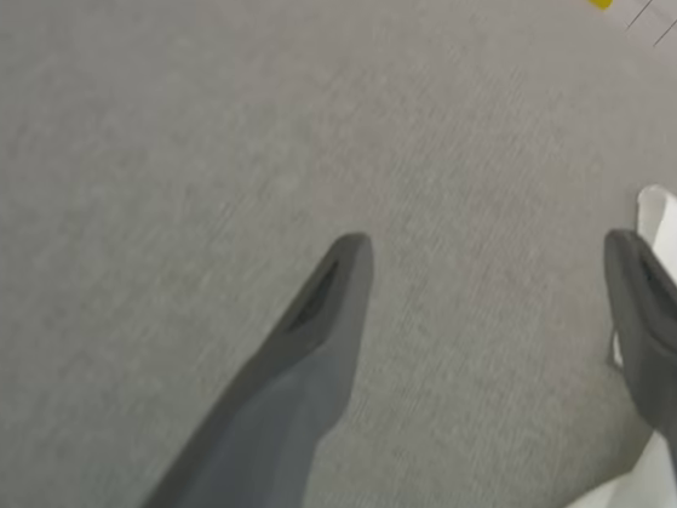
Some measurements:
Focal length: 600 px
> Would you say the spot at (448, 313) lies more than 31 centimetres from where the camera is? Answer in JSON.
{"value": false}
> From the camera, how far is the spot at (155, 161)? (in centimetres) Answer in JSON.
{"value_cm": 20}
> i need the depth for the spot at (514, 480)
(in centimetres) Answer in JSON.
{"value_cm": 18}
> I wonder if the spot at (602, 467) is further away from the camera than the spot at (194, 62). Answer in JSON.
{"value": false}
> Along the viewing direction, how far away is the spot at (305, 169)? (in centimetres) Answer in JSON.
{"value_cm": 22}
